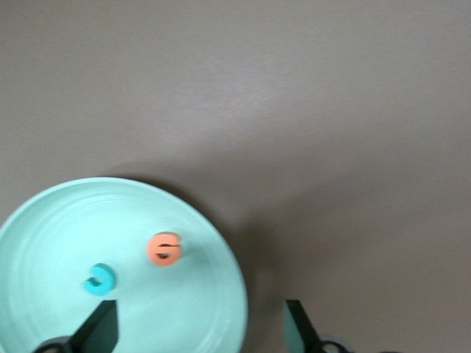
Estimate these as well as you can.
Question: Based on this wrist cam shot, is the green plate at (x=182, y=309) left of where the TCP is now?
Answer: Yes

Question: Give me the range from the camera to the green plate.
Answer: Roughly 243 millimetres

